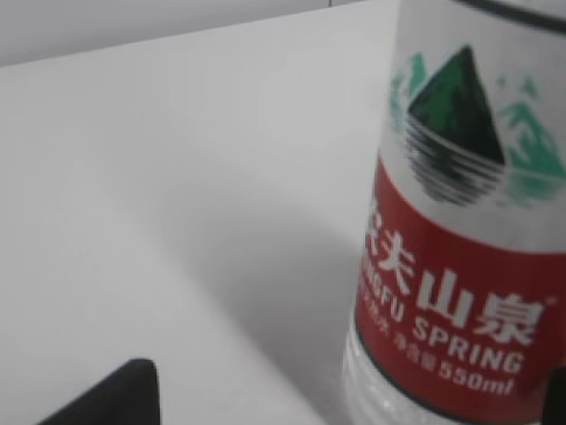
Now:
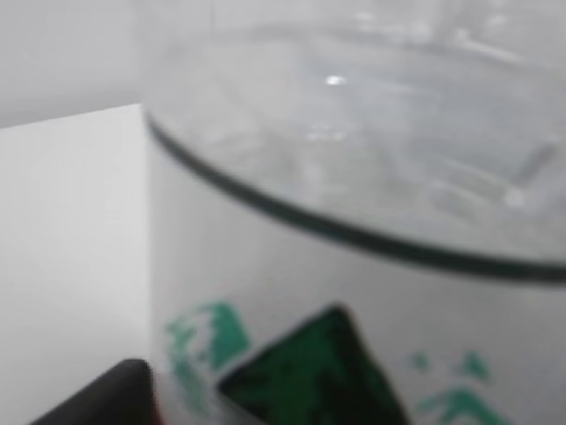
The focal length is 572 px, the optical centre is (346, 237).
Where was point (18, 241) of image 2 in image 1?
[188, 128]
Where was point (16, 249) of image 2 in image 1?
[189, 134]
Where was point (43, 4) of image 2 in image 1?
out of view
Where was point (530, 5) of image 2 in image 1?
out of view
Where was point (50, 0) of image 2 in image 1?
out of view
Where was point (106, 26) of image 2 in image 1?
out of view
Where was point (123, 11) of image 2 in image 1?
out of view
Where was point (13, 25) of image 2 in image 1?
out of view
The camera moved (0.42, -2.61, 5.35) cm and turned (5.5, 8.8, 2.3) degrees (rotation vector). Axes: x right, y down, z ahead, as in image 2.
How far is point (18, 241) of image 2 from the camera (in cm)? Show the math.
Match in image 1: (188, 128)
Lens distortion: small
Corrected for the turn = (188, 128) rotated by (-5.5, -8.8, -2.3) degrees = (88, 188)
Shift in x = 88 - 18 = 70 px
Pixels from centre = 88 - 346 = -258 px
Depth = (focal length * move right - pixels from centre * move ahead) / shift = (572 * 0.42 - (-258) * 5.35) / 70 = (240.24 - (-1380.3)) / 70 = 1620.54 / 70 = 23.2 cm
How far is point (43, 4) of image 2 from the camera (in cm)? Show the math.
Match in image 1: out of view, so can't triangulate
Estimated depth ≈ 32.9 cm
